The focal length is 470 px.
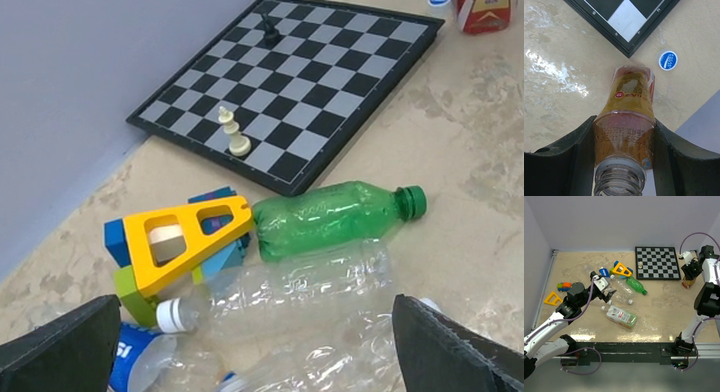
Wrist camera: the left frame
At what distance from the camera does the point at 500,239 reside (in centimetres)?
40.6

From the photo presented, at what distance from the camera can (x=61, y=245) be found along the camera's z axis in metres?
0.580

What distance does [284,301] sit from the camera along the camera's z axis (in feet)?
1.251

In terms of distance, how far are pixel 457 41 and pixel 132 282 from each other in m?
0.480

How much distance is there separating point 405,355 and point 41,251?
21.77 inches

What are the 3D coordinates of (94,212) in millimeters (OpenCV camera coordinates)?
(-211, 22, 598)

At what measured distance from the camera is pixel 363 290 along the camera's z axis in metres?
0.365

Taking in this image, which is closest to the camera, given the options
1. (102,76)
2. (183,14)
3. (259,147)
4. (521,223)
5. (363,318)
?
(363,318)

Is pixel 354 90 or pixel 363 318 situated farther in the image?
pixel 354 90

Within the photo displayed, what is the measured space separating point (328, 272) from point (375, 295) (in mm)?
42

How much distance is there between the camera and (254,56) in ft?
2.185

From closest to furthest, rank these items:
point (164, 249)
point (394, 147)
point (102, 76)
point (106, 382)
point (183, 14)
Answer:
point (106, 382)
point (164, 249)
point (394, 147)
point (102, 76)
point (183, 14)

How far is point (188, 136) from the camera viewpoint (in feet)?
1.977

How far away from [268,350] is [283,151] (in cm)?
22.3

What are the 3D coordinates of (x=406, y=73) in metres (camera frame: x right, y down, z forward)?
(0.177, -0.149, 0.575)

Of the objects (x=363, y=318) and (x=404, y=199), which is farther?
(x=404, y=199)

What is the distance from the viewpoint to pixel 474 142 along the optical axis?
1.579ft

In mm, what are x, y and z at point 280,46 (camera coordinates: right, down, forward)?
(26, -206, 662)

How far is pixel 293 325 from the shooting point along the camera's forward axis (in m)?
0.392

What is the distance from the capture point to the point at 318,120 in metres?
0.544

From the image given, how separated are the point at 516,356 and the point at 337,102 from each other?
48.5cm

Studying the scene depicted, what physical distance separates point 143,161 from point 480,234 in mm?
422
